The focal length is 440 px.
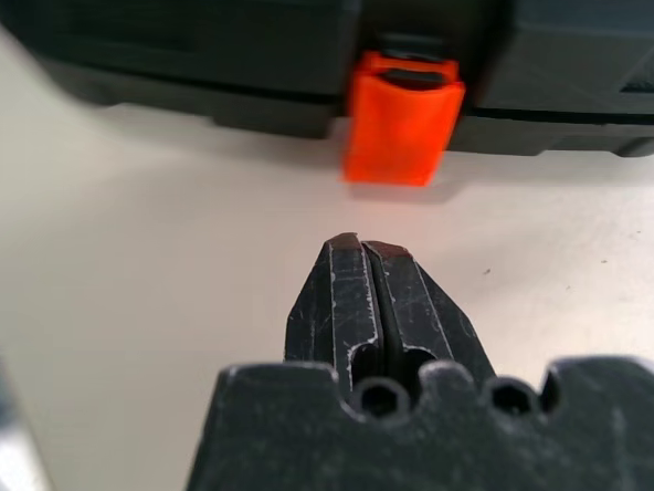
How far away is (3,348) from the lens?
127mm

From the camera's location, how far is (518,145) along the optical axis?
0.15 m

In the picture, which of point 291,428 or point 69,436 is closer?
point 291,428

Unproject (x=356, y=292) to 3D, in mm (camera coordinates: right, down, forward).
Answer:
(5, 8, 73)

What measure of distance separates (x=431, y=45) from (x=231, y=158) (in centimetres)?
7.2

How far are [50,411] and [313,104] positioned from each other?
0.12 m

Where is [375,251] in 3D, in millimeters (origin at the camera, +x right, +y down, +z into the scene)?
(10, 1, 91)

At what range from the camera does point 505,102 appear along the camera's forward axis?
130 millimetres

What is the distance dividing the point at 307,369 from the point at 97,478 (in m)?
0.09

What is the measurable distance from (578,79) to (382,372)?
103 millimetres

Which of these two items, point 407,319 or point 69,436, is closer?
point 407,319

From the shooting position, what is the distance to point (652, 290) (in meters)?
0.15

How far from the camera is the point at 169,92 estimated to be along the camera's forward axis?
0.454 ft

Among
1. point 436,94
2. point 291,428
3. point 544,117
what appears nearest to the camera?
point 291,428

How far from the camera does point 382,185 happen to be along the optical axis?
0.15 metres

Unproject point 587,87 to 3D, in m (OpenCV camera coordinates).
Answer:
(0.074, -0.045, 0.122)

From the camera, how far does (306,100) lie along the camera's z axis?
134mm

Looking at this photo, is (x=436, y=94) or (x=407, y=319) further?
(x=436, y=94)

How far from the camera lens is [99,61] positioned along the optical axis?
0.422ft

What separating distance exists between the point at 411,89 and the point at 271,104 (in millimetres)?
46

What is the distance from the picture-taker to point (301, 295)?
7.6cm

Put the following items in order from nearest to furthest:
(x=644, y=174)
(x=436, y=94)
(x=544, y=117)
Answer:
(x=436, y=94)
(x=544, y=117)
(x=644, y=174)
